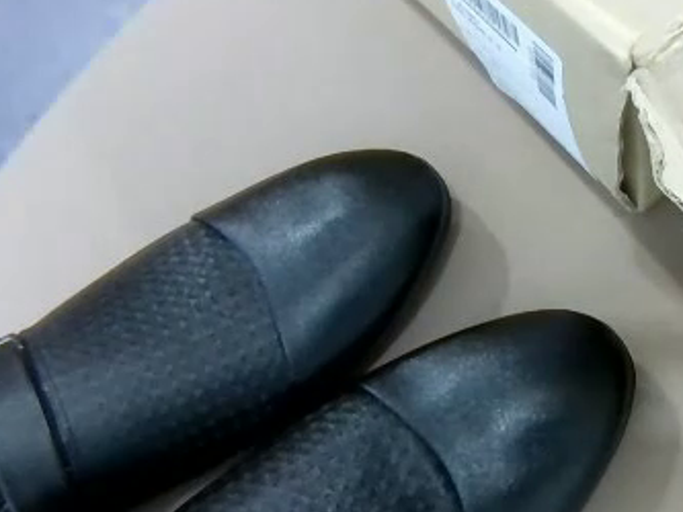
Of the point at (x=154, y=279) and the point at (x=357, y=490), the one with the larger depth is the point at (x=154, y=279).
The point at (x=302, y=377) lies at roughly 23.2 centimetres from the camera.
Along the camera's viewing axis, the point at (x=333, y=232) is 23.8 centimetres out.
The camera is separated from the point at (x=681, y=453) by 21.7 centimetres.
